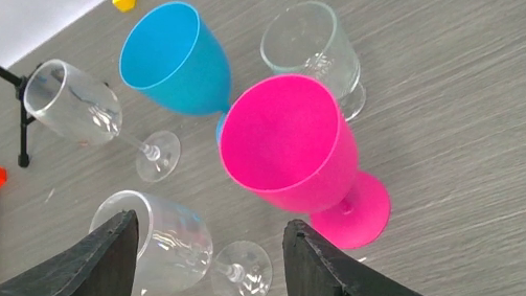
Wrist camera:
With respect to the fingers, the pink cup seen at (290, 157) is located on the right.
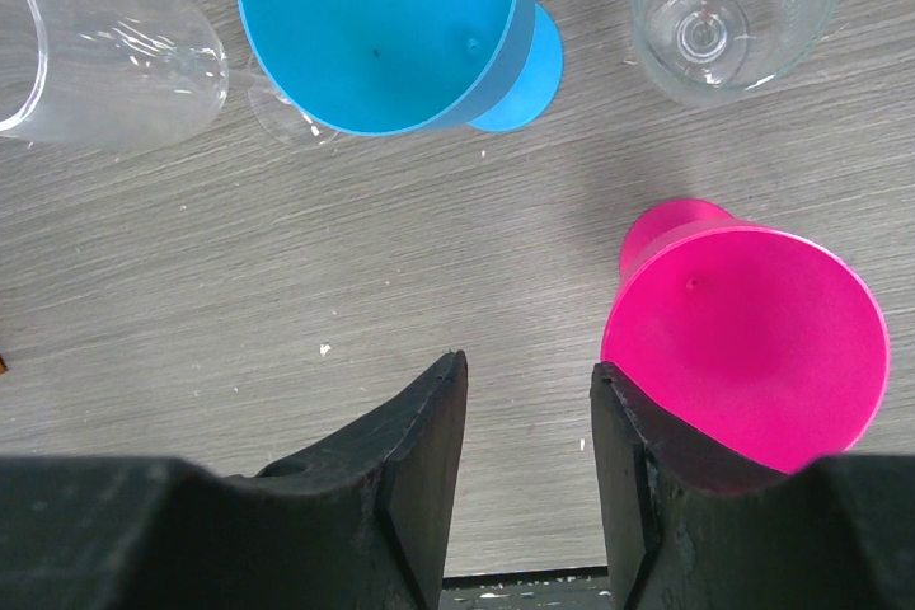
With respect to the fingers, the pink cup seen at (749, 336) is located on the right.
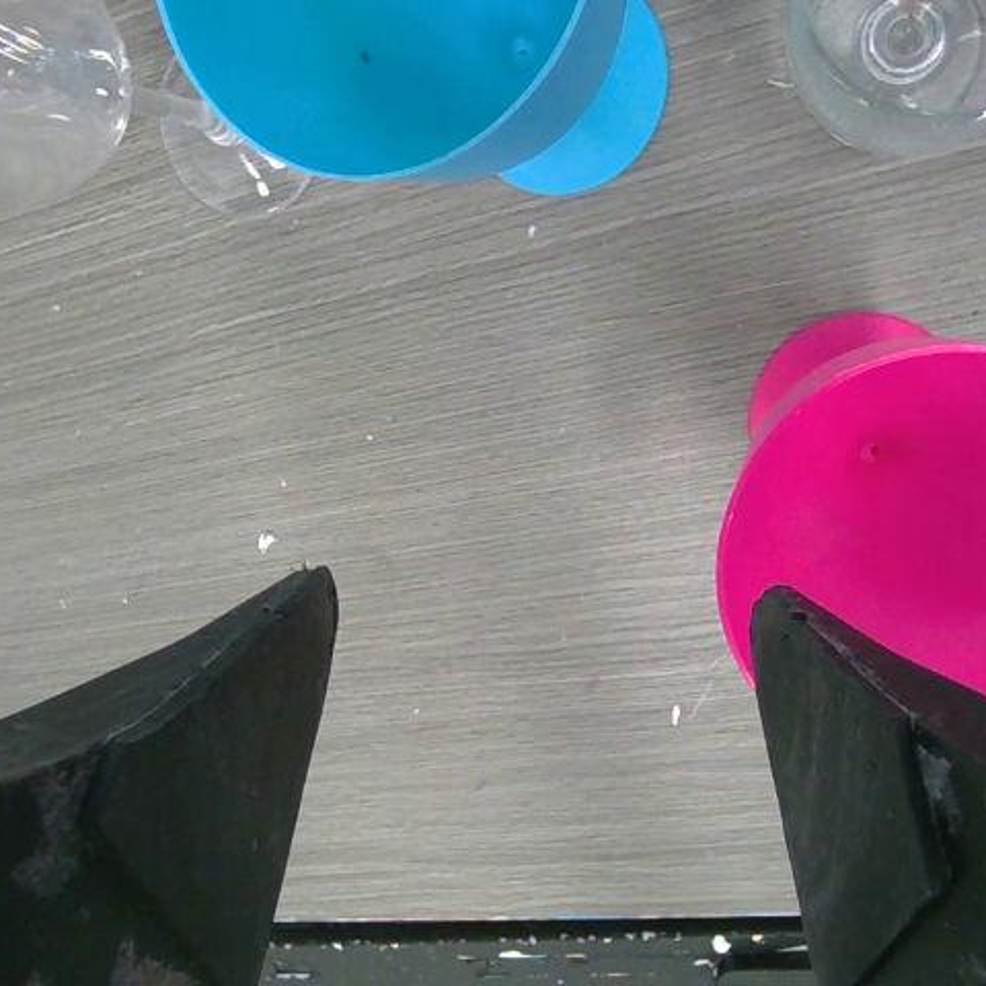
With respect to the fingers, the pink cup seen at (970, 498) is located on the right.
